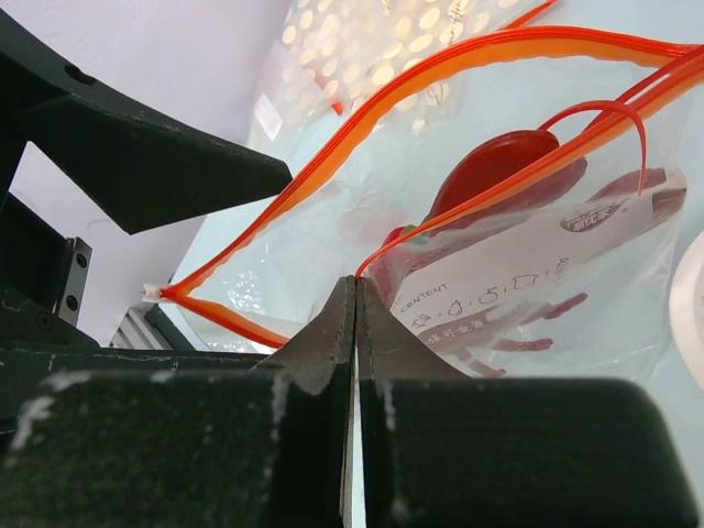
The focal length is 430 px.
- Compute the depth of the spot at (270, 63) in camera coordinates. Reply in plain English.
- The camera is separated from the spot at (270, 63) by 76.7 centimetres.
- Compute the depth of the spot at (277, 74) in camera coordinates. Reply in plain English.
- The camera is separated from the spot at (277, 74) by 75.8 centimetres.
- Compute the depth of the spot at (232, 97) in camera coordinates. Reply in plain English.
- The camera is separated from the spot at (232, 97) by 73.9 centimetres.
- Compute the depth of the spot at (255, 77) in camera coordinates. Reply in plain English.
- The camera is separated from the spot at (255, 77) by 75.5 centimetres.
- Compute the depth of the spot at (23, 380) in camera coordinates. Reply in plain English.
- The camera is separated from the spot at (23, 380) by 8.3 centimetres.
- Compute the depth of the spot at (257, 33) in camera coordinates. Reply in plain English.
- The camera is separated from the spot at (257, 33) by 73.4 centimetres.
